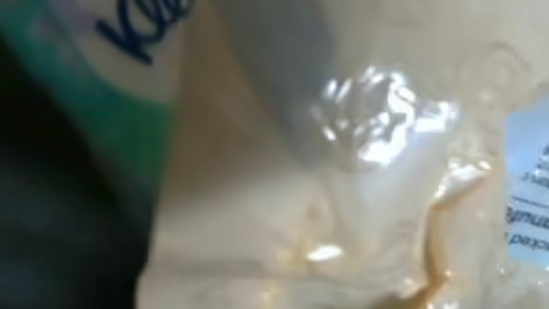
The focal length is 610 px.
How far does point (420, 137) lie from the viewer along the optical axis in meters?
0.066

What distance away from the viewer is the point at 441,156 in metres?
0.067

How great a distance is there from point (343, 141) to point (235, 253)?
16mm

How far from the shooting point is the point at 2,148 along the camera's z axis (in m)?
0.111

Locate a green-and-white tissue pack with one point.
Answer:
(132, 17)

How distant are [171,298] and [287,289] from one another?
1.2 centimetres

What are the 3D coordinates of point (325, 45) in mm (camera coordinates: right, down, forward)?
(5, -11, 63)

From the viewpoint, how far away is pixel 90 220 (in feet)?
0.388

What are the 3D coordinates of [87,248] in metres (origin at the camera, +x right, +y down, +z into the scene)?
(-0.035, 0.017, 0.120)

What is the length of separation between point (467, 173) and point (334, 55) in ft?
0.068

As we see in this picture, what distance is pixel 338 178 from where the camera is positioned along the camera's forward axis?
0.211ft

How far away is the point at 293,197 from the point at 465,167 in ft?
0.066

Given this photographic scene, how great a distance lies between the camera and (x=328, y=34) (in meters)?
0.063

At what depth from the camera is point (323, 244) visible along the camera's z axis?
6.5 cm

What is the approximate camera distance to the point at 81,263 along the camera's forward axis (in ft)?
0.395
